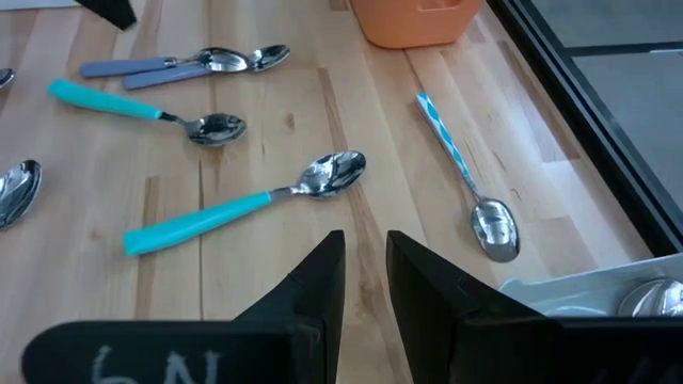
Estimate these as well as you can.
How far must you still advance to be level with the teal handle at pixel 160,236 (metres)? 0.128 m or so.
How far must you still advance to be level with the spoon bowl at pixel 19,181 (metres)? 0.153 m or so.
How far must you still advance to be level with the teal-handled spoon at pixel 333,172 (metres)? 0.178 m or so.
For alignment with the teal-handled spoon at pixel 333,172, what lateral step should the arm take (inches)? Roughly 0.6 in left for the teal-handled spoon at pixel 333,172.
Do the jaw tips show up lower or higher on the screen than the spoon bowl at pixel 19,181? In the picture, the jaw tips appear lower than the spoon bowl at pixel 19,181.
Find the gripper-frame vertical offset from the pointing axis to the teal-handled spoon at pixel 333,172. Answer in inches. The up/down offset of the teal-handled spoon at pixel 333,172 from the tool axis, in gripper coordinates, is 1.3 in down.
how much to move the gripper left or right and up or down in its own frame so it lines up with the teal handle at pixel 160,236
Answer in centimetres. In the end effector's frame, pointing the fingers straight at the teal handle at pixel 160,236 calls for a shift of 14.1 cm left and 6.6 cm down.
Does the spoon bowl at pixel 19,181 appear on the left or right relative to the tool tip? The spoon bowl at pixel 19,181? left.
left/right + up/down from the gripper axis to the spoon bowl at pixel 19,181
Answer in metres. The alignment correction needed for the spoon bowl at pixel 19,181 in the end effector's frame is 0.256 m left and 0.032 m down.
